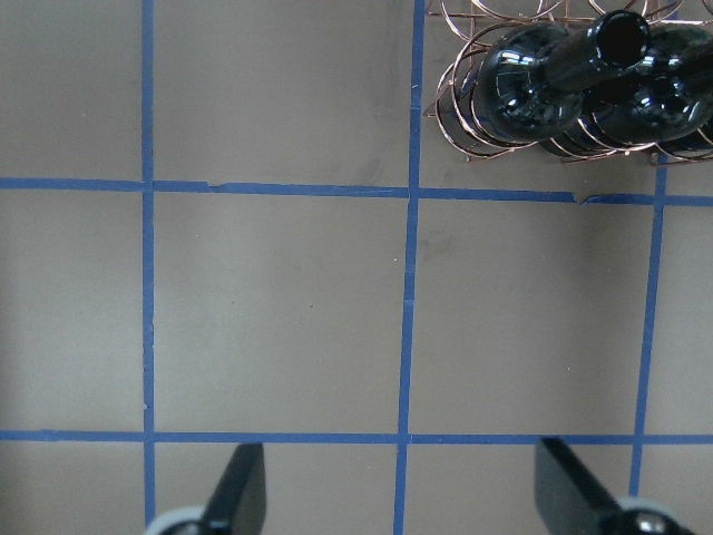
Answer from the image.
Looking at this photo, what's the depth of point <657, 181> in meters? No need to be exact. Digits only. 0.49
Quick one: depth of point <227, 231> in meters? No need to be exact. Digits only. 0.48
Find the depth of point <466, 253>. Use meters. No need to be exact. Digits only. 0.49
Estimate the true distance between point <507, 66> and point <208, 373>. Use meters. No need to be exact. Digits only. 0.37
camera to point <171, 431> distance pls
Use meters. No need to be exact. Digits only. 0.50
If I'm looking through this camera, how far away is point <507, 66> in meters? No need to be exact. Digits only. 0.31
